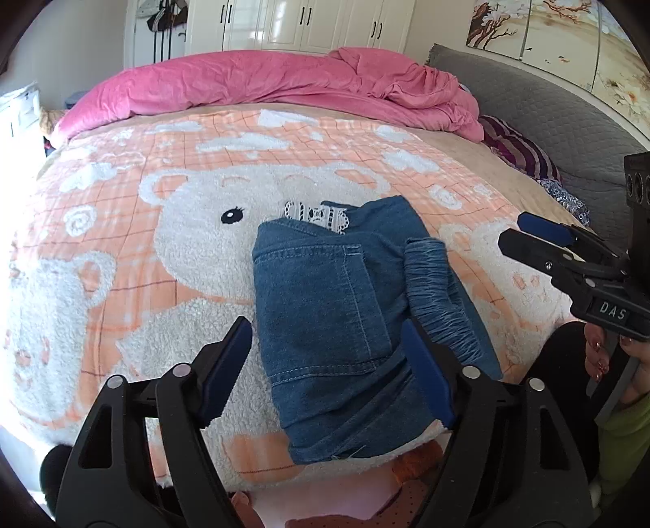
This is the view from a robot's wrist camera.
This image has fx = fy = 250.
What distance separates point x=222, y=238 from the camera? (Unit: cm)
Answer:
about 24.3 centimeters
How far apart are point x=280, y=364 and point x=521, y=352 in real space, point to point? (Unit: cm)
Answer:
about 26.5 centimeters
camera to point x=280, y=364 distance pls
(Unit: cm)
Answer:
about 14.2 centimeters
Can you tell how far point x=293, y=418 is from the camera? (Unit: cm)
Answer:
about 11.8 centimeters
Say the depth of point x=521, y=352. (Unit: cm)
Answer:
about 20.6 centimeters
